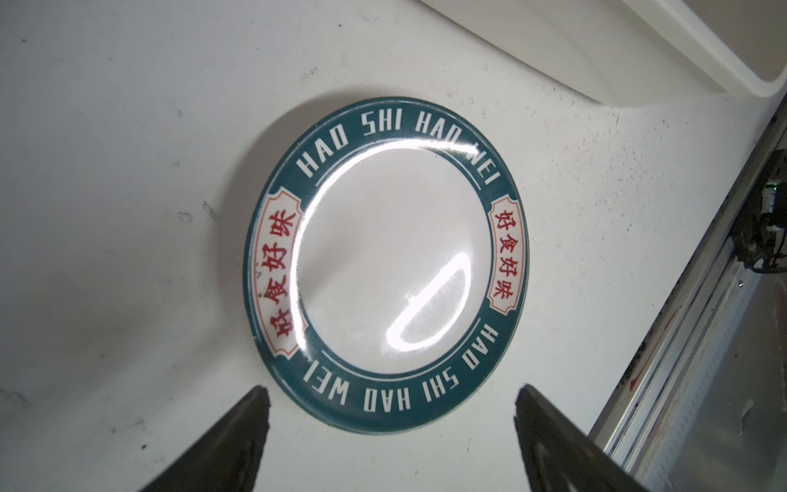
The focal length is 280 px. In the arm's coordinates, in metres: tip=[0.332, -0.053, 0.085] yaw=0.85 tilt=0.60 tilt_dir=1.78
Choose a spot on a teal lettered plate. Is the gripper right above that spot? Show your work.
Teal lettered plate: at (386, 265)
Going straight down, the gripper lands at: (341, 334)
Gap right in the picture: about 0.028 m
Gap up in the picture: about 0.036 m
Picture right, in the arm's axes = (cos(yaw), sin(yaw)) = (cos(0.85), sin(0.85)) = (0.660, 0.751)
Picture up, in the arm's axes = (-sin(yaw), cos(yaw)) = (-0.751, 0.660)
Move = gap right * picture right + gap up * picture up = 0.028 * (0.660, 0.751) + 0.036 * (-0.751, 0.660) = (-0.009, 0.045) m
Target = tip + move = (0.332, -0.053) + (-0.009, 0.045) = (0.323, -0.008) m
Length of the move = sqrt((-0.009)^2 + 0.045^2) = 0.046 m
Lined up (within 0.02 m)? 0.046 >= 0.02, so no
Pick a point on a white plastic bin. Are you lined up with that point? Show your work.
White plastic bin: at (632, 52)
Going straight down, the gripper lands at: (341, 334)
Gap right in the picture: about 0.151 m
Gap up in the picture: about 0.150 m
Picture right, in the arm's axes = (cos(yaw), sin(yaw)) = (cos(0.85), sin(0.85)) = (0.660, 0.751)
Picture up, in the arm's axes = (-sin(yaw), cos(yaw)) = (-0.751, 0.660)
Move = gap right * picture right + gap up * picture up = 0.151 * (0.660, 0.751) + 0.150 * (-0.751, 0.660) = (-0.013, 0.212) m
Target = tip + move = (0.332, -0.053) + (-0.013, 0.212) = (0.319, 0.159) m
Length of the move = sqrt((-0.013)^2 + 0.212^2) = 0.212 m
Lined up (within 0.02 m)? 0.212 >= 0.02, so no
